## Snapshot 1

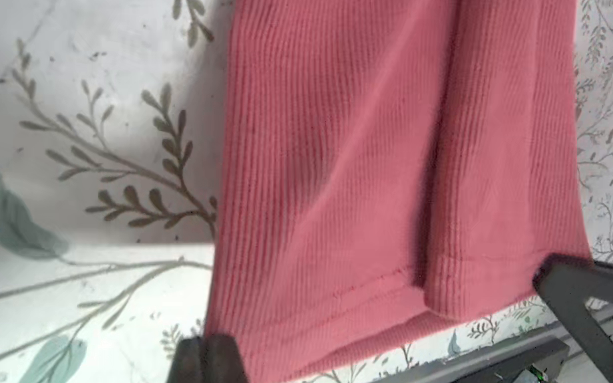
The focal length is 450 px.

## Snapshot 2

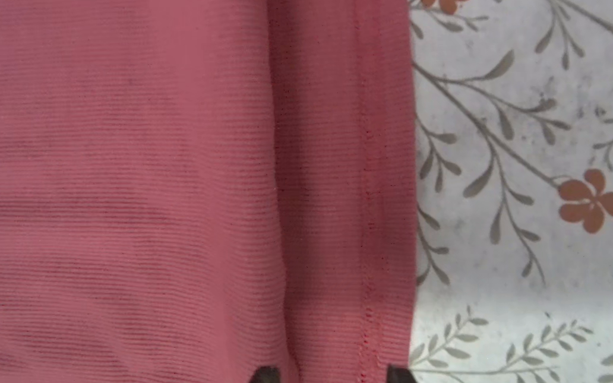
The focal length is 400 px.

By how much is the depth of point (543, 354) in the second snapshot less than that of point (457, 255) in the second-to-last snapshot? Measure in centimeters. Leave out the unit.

4.5

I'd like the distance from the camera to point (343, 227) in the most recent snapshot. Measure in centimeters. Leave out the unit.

13.3

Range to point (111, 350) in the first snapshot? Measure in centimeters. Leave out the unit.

13.3

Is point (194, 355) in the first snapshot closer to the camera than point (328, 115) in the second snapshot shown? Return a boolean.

True

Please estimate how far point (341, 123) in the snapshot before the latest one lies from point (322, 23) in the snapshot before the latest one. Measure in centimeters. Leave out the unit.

2.7

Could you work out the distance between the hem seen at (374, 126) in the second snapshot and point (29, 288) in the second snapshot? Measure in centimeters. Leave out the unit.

13.9

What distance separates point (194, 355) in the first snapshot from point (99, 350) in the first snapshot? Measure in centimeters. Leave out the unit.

5.9

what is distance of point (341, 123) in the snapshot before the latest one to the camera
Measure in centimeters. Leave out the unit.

12.8

